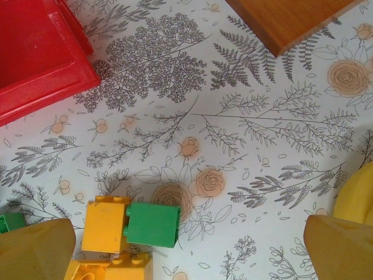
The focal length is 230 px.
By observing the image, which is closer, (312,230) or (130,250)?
(312,230)

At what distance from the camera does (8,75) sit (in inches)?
10.01

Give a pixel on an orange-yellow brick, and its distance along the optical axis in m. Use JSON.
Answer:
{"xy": [105, 227], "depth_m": 0.186}

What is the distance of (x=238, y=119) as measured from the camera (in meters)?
0.23

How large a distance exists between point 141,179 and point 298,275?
0.534 ft

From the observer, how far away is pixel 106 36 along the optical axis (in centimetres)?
26.2

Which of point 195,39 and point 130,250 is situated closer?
point 130,250

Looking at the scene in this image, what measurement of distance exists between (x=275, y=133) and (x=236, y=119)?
0.04 m

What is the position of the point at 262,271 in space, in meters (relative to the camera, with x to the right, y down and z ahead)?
(0.066, 0.114, 0.199)

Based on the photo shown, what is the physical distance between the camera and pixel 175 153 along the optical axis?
228mm

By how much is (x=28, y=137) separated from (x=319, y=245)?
269mm

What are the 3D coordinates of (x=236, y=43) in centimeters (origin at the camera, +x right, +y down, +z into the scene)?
(5.4, -10.3, 24.9)

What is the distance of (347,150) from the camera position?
21.7cm

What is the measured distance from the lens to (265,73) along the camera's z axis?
239mm

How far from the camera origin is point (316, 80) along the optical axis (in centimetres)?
23.3

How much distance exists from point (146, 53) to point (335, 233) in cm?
23.7

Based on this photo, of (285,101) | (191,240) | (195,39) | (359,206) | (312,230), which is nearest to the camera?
(312,230)

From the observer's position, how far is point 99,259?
21.1cm
